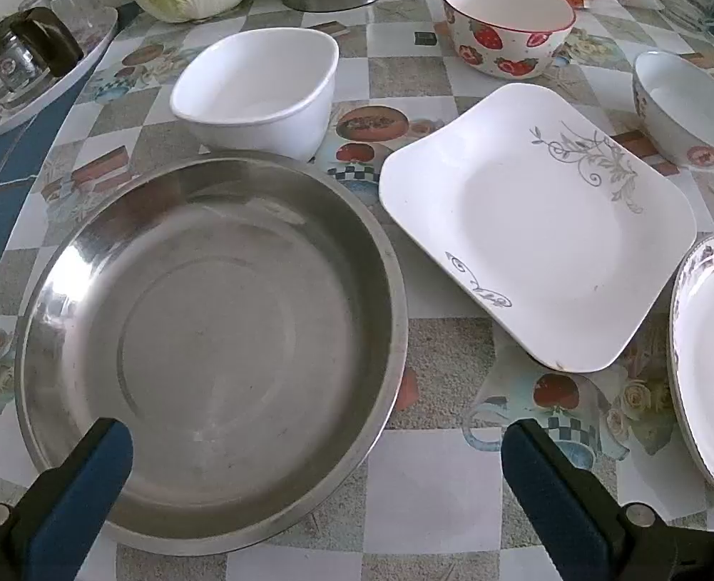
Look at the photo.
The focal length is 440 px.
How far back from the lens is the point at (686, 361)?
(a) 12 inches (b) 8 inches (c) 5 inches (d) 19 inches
b

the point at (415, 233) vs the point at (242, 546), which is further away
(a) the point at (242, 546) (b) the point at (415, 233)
b

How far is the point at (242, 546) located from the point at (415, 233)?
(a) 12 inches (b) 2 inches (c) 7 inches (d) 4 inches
c

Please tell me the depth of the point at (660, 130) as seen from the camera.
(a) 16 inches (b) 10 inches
b

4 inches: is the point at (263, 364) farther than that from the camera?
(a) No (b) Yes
b

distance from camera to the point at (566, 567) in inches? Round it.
3 inches.

